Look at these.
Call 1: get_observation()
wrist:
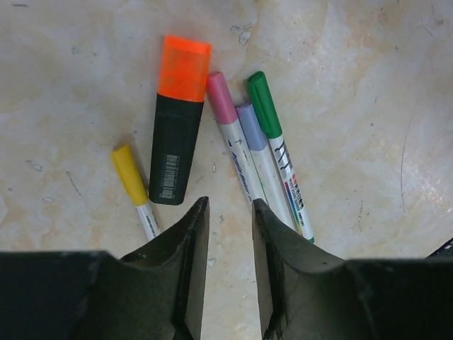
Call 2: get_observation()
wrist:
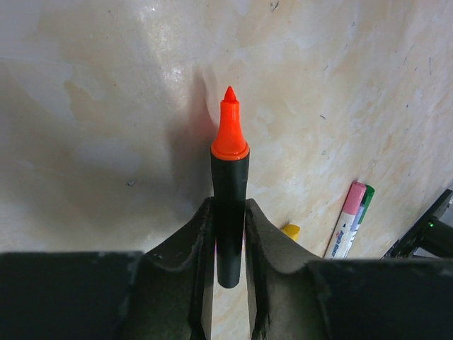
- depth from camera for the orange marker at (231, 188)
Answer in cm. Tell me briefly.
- The range from the camera to the orange marker at (231, 188) is 11.7 cm.
